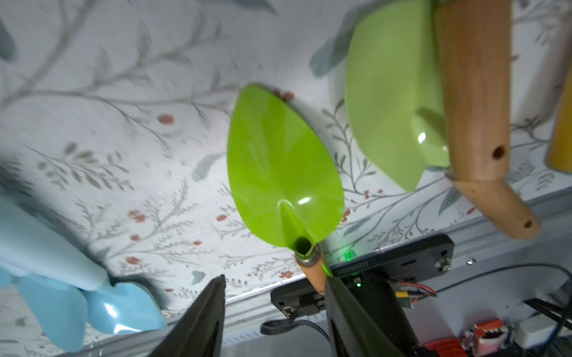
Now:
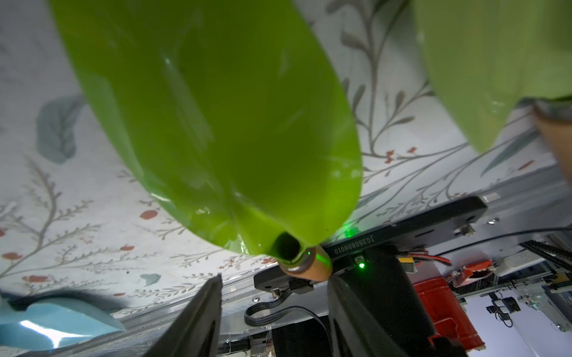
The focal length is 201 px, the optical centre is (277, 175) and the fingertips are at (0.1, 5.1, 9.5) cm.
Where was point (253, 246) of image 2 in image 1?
[282, 238]
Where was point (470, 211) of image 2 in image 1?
[441, 244]
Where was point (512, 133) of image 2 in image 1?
[443, 187]
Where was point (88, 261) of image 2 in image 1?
[170, 250]
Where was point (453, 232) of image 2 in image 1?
[435, 266]
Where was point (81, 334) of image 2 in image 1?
[133, 327]
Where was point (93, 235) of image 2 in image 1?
[185, 228]
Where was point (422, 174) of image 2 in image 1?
[393, 209]
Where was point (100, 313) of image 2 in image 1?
[155, 302]
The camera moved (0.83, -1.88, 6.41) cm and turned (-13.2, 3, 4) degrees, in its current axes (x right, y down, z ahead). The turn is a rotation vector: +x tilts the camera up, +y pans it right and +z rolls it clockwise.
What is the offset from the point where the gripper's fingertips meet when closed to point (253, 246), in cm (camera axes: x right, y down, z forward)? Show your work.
Same point in image 1: (282, 238)
Lens distortion: small
Without the rotation = (282, 238) rotated by (13.2, -3, -4) degrees = (274, 190)
Parallax in y = 190 − 246 = -56 px
Pixels from centre = 190 − 175 = 15 px
Depth = (focal length × move down − pixels from centre × move ahead) ÷ parallax = (201 × (-1.88) − 15 × 6.41) ÷ (-56) = (-377.88 − 96.15) ÷ (-56) = -474.03 ÷ (-56) = 8.5 cm
Right of the camera ≈ -1.0 cm
Down from the camera ≈ 2.8 cm
From the fingertips = (right, down, depth) − fingertips = (-1.0, 2.8, 8.5) − (0.1, 5.1, 9.5) = (-1.1, -2.3, -1.0) cm
Between the fingers? no
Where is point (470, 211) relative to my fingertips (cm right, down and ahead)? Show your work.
Same point in image 1: (441, 244)
Lens distortion: small
Without the rotation = (441, 244) rotated by (13.2, -3, -4) degrees = (420, 183)
Parallax in x = 420 − 470 = -50 px
Pixels from centre = 420 − 277 = 143 px
Depth = (focal length × move right − pixels from centre × move ahead) ÷ parallax = (201 × 0.83 − 143 × 6.41) ÷ (-50) = (166.83 − 916.63) ÷ (-50) = -749.8 ÷ (-50) = 15.0 cm
Right of the camera ≈ 14.5 cm
Down from the camera ≈ 2.5 cm
From the fingertips = (right, down, depth) − fingertips = (14.5, 2.5, 15.0) − (0.1, 5.1, 9.5) = (14.4, -2.6, 5.5) cm
Between the fingers? no
